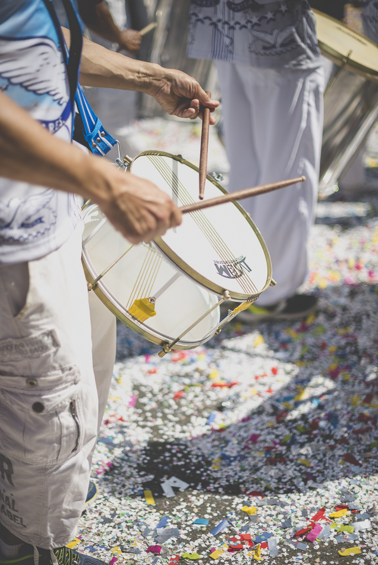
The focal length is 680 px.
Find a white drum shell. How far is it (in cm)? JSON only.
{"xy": [208, 232], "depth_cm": 123.4}
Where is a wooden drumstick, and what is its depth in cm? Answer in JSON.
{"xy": [240, 195], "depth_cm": 108.4}
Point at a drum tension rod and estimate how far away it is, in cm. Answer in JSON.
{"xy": [178, 339], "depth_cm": 121.8}
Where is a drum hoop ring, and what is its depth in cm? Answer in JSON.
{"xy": [185, 265], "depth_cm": 108.0}
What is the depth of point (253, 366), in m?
1.789
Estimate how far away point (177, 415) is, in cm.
161.4
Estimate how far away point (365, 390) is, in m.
1.683
